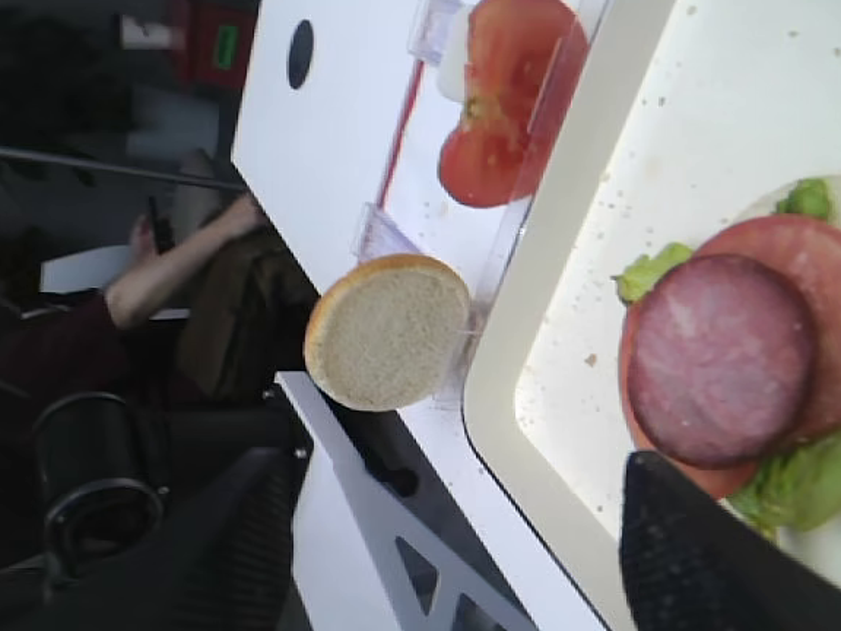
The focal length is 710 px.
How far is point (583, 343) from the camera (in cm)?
30.5
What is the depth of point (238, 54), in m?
1.592
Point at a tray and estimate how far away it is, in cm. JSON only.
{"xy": [781, 81], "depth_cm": 23.3}
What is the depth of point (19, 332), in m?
1.338
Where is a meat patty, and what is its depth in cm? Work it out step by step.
Pixel: (723, 358)
Endpoints: (697, 464), (747, 259)
Apparent size = √((747 − 697)² + (464 − 259)²) = 211 px
Real size ≈ 5.9 cm
Distance from the camera = focal length × real size / apparent size = 710 × 5.9 / 211 = 19.9 cm
